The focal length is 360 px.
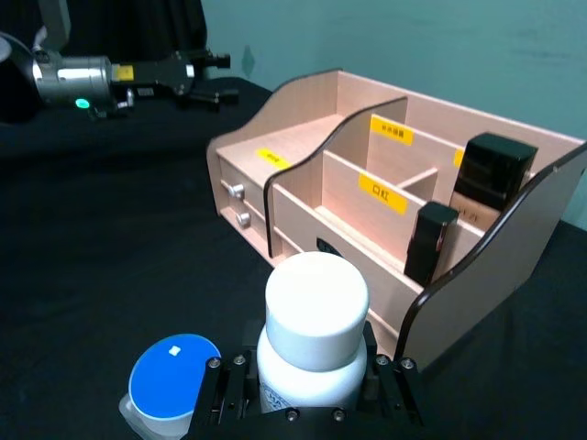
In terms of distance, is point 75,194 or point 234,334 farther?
point 75,194

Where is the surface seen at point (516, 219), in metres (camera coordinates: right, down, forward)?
(0.142, 0.000, 0.225)

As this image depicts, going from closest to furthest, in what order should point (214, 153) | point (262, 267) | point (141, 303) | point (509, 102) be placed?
point (141, 303), point (262, 267), point (214, 153), point (509, 102)

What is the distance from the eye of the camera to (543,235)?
0.287 meters

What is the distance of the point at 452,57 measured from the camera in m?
0.455

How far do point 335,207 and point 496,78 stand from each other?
0.863 feet

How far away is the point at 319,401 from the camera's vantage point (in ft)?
0.396

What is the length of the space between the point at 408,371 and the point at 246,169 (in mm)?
258

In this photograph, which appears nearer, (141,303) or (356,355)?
(356,355)

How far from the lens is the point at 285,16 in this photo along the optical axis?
2.295 ft

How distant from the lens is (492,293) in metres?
0.277

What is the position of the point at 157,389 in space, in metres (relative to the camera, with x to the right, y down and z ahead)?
(-0.076, 0.096, 0.204)

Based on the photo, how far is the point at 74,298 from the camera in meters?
0.335

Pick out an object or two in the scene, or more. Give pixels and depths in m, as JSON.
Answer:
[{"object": "blue-lidded jar", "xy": [174, 376], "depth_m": 0.211}, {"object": "black desk", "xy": [109, 229], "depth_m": 0.418}, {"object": "white-capped bottle", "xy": [316, 316], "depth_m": 0.111}]

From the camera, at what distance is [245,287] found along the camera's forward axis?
1.114 feet

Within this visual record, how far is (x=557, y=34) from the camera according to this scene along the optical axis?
1.175 ft

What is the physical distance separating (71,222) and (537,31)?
0.559m

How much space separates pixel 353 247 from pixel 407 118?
197mm
